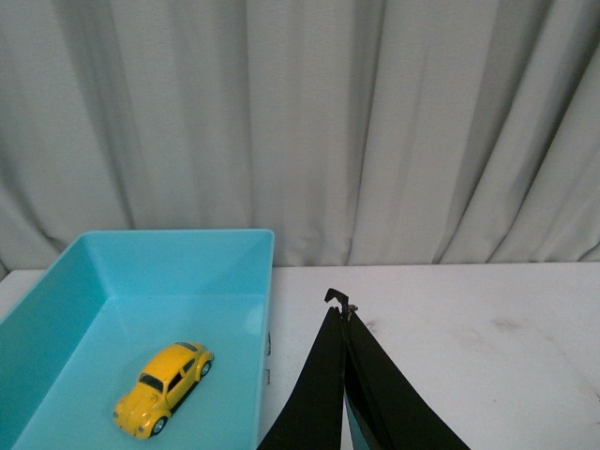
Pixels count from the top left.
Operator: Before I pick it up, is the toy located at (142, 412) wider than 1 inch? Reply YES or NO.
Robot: YES
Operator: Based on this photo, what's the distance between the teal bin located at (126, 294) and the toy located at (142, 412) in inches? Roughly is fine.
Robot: About 8 inches, straight-line.
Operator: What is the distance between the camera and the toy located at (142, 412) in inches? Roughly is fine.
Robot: It's 13 inches away.
